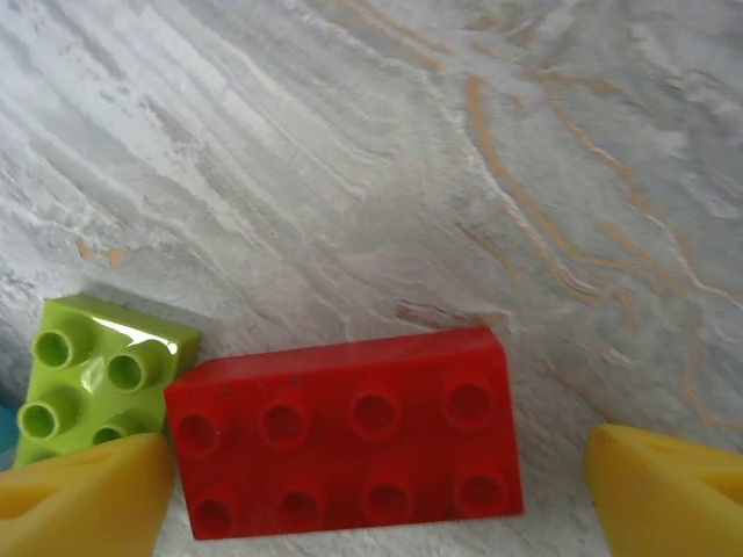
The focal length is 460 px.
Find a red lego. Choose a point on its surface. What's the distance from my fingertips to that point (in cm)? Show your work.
Where the fingertips would meet: at (378, 450), depth ~ 9.3 cm
Red lego: at (386, 432), depth ~ 8.0 cm
Ahead = object depth - fingertip depth = 8.0 - 9.3 = -1.3 cm
Right of the fingertips ~ 0.1 cm
Down from the fingertips ~ -0.8 cm
Straight-line distance = sqrt(ahead**2 + right**2 + down**2) = sqrt((-1.3)**2 + 0.1**2 + (-0.8)**2) = 1.5 cm
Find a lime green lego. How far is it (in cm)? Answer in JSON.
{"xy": [107, 359], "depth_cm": 9.6}
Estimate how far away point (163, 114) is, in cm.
9.8
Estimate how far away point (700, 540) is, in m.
0.061
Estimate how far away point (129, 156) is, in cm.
10.0
